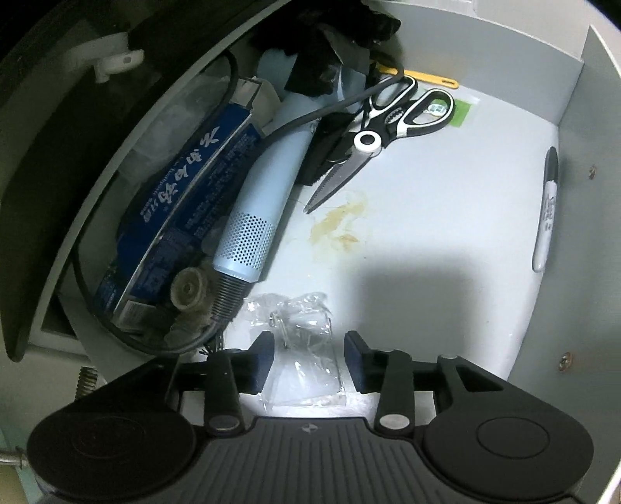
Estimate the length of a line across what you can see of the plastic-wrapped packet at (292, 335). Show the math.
Actual size: about 8.1 cm
Endpoints: (285, 297), (305, 405)
Size in the image = sqrt((305 - 285)^2 + (405 - 297)^2) = 110 px
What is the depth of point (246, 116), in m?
0.204
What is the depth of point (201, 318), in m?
0.217
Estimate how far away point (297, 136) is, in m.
0.216
